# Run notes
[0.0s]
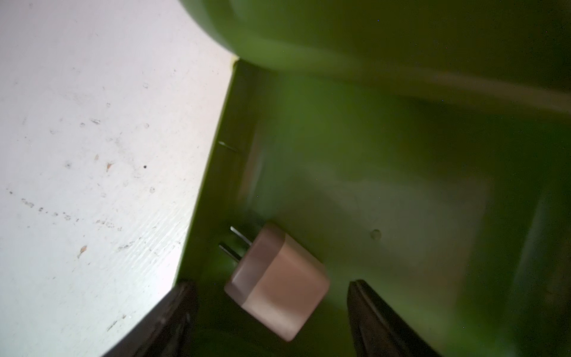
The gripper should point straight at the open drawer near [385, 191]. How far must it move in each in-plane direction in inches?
2.7 inches right, then 1.0 inches up.
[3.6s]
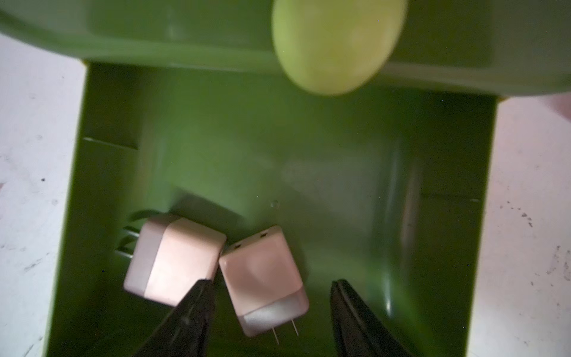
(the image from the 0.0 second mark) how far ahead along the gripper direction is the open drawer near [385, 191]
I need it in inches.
1.9 inches.
